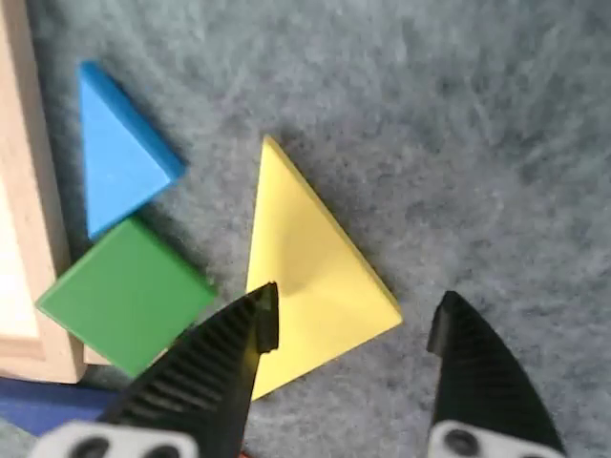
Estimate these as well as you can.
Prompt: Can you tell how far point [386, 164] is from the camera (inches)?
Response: 4.6 inches

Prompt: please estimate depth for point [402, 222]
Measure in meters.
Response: 0.126 meters

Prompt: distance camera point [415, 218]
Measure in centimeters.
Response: 12.6 centimeters

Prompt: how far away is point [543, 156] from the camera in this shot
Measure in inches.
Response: 4.6 inches

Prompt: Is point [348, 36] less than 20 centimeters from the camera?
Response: yes

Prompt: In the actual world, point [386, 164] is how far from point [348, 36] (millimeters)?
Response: 34 millimeters

